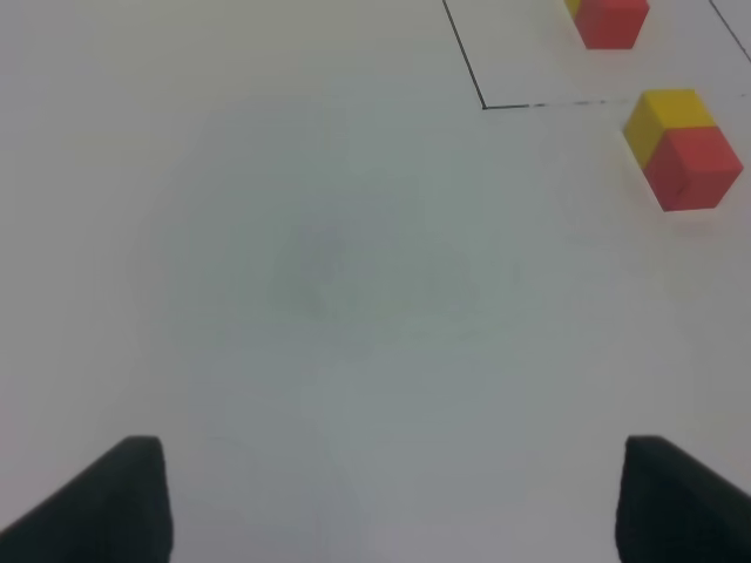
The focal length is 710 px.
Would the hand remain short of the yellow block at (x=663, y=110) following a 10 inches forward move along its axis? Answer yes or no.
Yes

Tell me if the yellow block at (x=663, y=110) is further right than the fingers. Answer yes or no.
Yes

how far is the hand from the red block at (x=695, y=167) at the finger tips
Distance is 40.4 centimetres.

